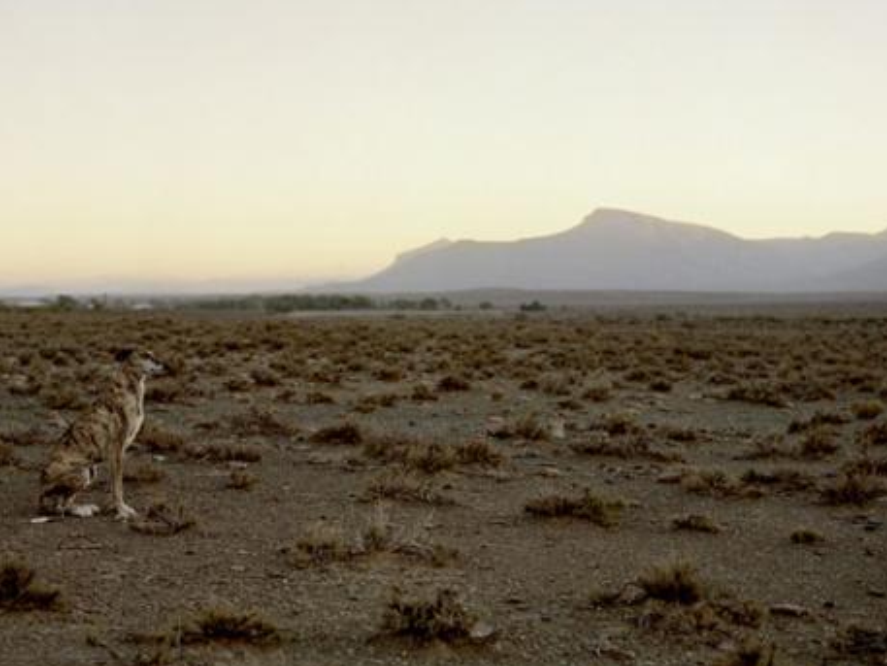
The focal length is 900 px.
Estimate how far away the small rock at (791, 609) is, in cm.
681.4
